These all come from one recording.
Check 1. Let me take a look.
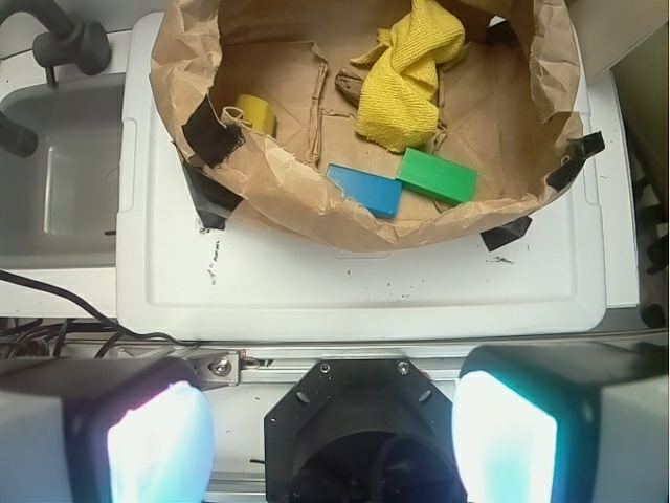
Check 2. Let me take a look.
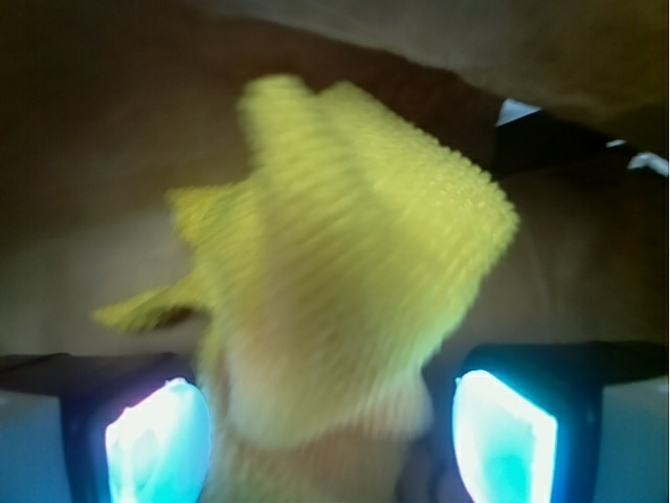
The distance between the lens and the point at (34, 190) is nine centimetres.
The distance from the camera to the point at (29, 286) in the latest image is eight centimetres.
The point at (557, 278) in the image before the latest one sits twenty-eight centimetres from the camera.
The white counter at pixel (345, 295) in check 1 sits twenty-eight centimetres from the camera.
